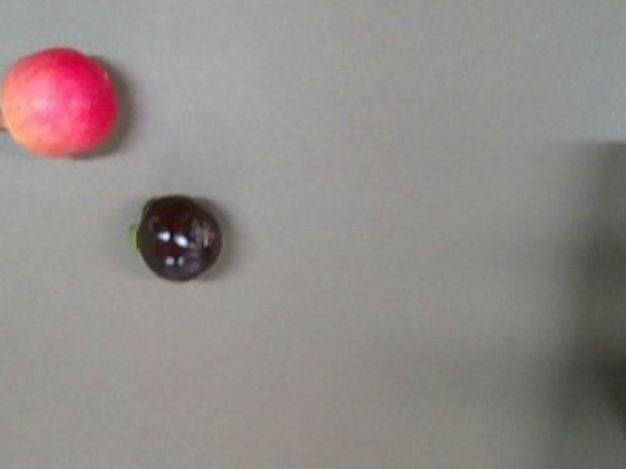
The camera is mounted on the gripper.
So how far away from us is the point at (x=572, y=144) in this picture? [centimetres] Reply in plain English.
Measured from the camera, the point at (x=572, y=144) is 58.4 centimetres away.
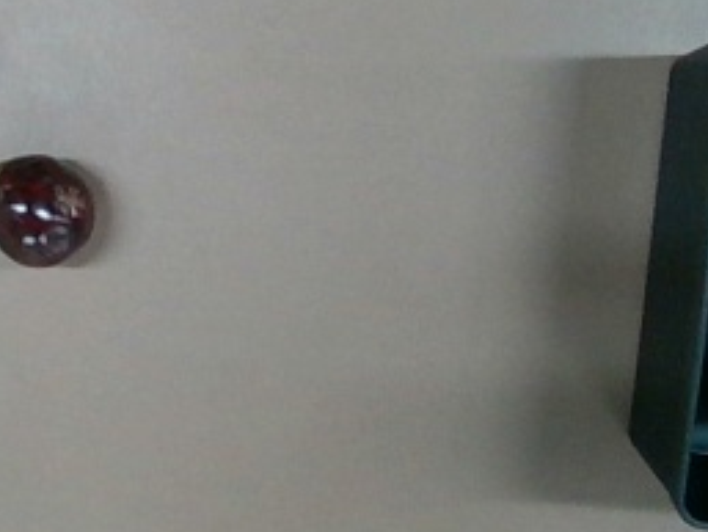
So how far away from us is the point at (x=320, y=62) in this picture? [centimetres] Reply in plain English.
Measured from the camera, the point at (x=320, y=62) is 59.8 centimetres away.
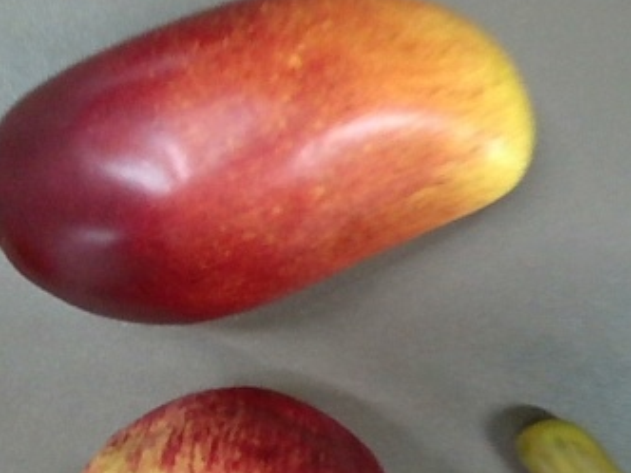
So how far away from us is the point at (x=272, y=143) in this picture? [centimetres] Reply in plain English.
Measured from the camera, the point at (x=272, y=143) is 14.1 centimetres away.
